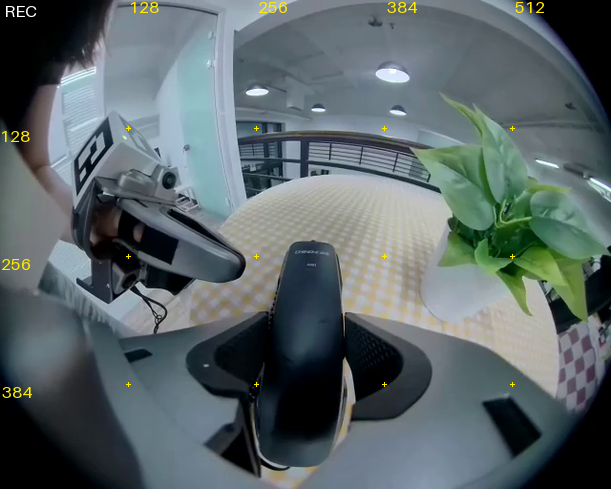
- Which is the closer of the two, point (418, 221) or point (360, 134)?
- Point (418, 221).
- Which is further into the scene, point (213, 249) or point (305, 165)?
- Point (305, 165).
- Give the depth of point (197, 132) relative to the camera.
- 1093 mm.
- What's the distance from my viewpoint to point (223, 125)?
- 970 mm.
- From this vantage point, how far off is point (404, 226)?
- 289 mm.
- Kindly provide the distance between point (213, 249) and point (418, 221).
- 432 mm.
